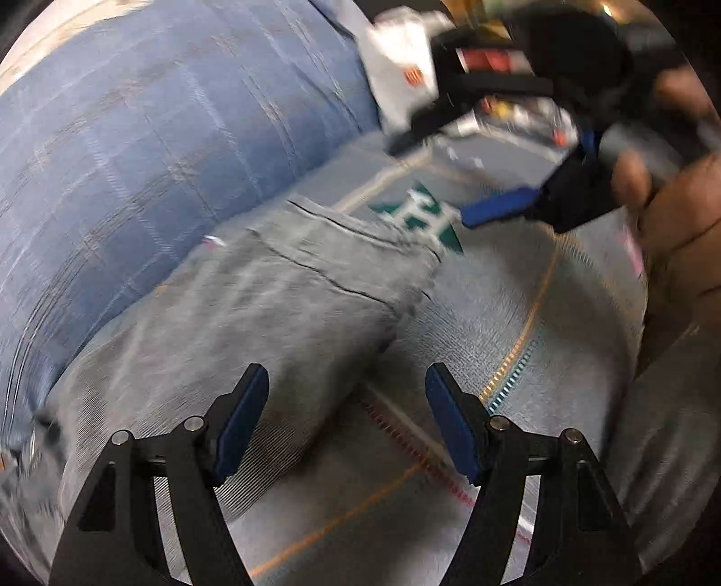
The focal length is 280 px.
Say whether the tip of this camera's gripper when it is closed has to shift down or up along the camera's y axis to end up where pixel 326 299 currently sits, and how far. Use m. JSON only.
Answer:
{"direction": "up", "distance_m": 0.032}

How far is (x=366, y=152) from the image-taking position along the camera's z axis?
38.3 centimetres

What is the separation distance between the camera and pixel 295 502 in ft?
0.39

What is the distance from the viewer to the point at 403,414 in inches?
5.76

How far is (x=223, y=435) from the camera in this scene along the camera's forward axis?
6.8 centimetres

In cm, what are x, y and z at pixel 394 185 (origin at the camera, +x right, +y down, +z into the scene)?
(5.2, -12.3, 29.3)

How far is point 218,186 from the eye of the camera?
1.001ft

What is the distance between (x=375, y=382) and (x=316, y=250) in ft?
0.40

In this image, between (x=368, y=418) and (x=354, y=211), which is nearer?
(x=368, y=418)

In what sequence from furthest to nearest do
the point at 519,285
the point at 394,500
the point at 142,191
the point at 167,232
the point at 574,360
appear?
the point at 167,232, the point at 142,191, the point at 519,285, the point at 574,360, the point at 394,500

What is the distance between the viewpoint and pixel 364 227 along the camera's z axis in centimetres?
24.1

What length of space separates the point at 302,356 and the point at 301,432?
1.84 inches

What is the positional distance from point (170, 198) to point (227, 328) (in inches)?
8.04

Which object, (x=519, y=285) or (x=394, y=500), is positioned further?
(x=519, y=285)

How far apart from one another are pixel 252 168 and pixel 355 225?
187 millimetres

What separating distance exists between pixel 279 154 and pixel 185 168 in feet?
0.43

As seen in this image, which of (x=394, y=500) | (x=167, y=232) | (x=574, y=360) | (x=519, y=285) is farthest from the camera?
(x=167, y=232)

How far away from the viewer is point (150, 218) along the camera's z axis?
26.1 centimetres

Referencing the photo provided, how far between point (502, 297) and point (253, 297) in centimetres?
18.9

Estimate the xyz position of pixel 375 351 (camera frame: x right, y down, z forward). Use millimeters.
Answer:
(17, 35, 165)

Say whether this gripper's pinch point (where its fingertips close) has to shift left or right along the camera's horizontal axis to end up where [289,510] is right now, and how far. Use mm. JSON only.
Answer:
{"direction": "left", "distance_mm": 32}

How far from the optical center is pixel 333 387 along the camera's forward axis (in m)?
0.15

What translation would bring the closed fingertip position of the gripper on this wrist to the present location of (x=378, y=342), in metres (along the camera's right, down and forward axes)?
(0.019, -0.005, 0.037)

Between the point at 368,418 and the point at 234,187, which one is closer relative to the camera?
the point at 368,418

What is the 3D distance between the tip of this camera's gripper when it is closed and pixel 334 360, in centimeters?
3.1

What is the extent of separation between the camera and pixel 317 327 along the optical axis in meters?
0.18

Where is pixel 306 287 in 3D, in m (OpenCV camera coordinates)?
(-0.031, -0.005, 0.204)
